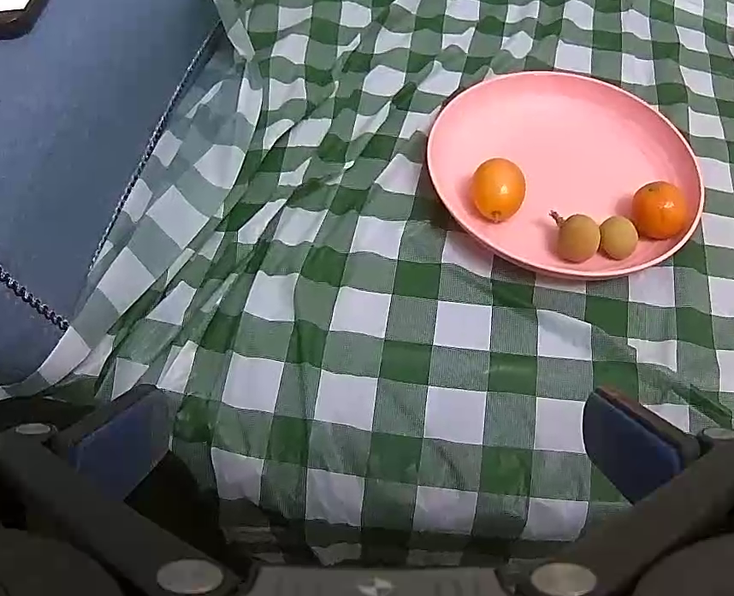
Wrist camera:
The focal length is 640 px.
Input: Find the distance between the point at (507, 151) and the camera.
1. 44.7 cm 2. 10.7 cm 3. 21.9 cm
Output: 1
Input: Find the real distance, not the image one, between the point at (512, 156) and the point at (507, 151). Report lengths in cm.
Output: 0.5 cm
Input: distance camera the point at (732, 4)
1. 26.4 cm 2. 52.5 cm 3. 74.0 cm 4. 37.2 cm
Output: 2
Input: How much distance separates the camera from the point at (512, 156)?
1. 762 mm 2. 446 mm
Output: 2
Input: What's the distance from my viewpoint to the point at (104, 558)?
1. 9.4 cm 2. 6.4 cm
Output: 2
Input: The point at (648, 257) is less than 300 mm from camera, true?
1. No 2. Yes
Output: 1
